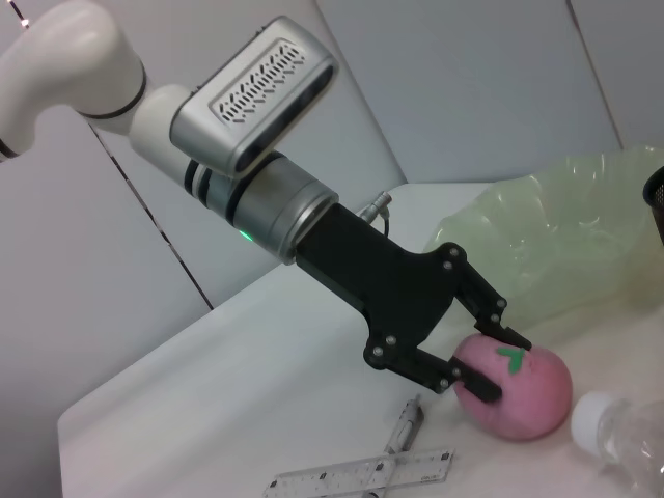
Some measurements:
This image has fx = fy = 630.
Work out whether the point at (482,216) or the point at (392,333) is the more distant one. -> The point at (482,216).
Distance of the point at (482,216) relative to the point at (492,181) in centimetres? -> 23.1cm.
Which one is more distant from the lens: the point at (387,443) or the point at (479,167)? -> The point at (479,167).
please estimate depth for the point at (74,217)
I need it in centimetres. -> 82.3cm.
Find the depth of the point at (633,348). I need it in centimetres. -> 40.4cm.
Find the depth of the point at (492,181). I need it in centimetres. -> 80.7cm.
